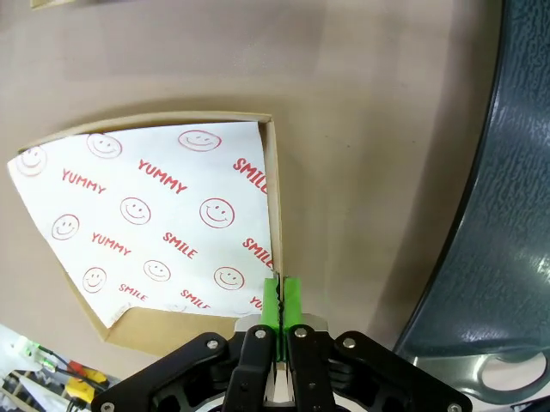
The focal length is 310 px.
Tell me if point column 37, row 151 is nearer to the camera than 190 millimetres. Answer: yes
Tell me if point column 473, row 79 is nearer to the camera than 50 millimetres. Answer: no
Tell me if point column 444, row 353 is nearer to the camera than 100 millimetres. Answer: no
